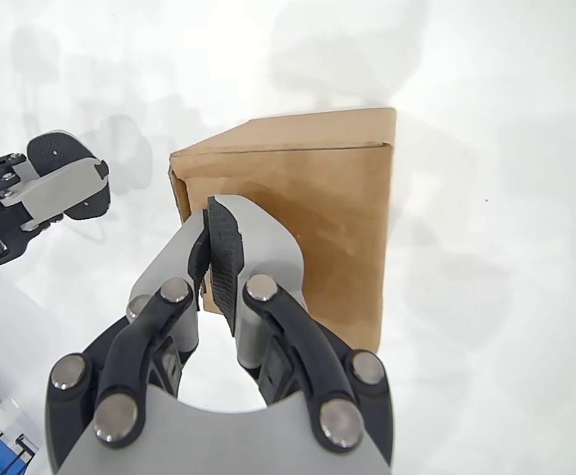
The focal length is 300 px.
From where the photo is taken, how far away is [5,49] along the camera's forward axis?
7.65 inches

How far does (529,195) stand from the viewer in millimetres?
159

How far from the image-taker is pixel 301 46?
0.150 m

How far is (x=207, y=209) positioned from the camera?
11.1cm

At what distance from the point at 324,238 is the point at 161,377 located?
65 millimetres

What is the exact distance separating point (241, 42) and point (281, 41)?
0.024 metres

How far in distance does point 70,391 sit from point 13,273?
45.9 cm

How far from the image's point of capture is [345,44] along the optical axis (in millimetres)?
146

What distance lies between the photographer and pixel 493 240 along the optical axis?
175mm

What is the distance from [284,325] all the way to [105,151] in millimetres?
227

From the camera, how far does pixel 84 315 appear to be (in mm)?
353

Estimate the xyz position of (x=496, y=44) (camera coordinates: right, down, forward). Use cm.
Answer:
(9.1, -8.4, 13.1)

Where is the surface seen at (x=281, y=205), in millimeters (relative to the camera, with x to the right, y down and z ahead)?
(-3, -11, 105)

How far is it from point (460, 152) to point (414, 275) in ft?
0.258

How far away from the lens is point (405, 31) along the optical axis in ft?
0.450

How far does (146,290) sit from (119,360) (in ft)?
0.085

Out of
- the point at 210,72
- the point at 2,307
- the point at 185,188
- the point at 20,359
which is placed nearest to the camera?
the point at 185,188

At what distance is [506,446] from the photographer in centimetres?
24.8

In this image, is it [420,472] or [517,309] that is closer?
[517,309]

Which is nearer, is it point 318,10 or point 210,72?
point 318,10

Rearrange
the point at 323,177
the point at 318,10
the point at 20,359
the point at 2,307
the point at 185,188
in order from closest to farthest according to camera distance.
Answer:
1. the point at 323,177
2. the point at 185,188
3. the point at 318,10
4. the point at 2,307
5. the point at 20,359

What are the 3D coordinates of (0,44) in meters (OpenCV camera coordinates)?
(-0.244, -0.165, 0.192)

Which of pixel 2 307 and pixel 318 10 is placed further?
pixel 2 307
